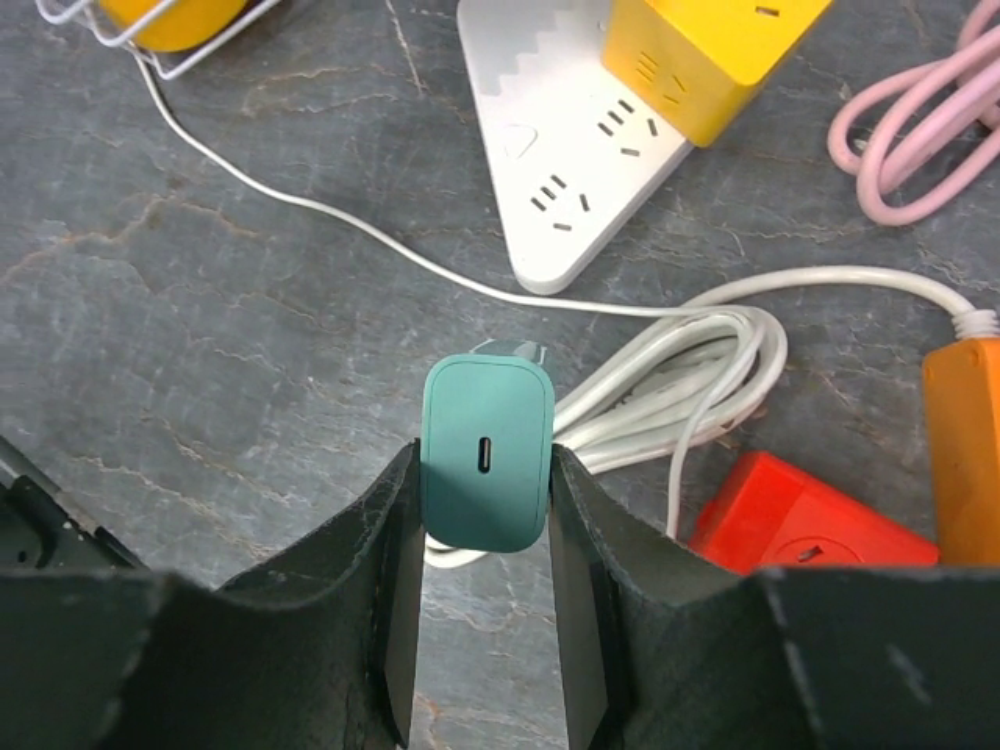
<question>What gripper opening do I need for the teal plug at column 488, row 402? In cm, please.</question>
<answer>About 2.8 cm</answer>
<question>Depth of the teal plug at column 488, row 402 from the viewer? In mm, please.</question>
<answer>About 128 mm</answer>
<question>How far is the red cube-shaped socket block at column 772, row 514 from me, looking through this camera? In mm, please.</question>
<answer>About 197 mm</answer>
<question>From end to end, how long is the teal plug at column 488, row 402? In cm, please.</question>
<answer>About 4.2 cm</answer>
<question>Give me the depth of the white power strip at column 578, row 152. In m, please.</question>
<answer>About 0.256 m</answer>
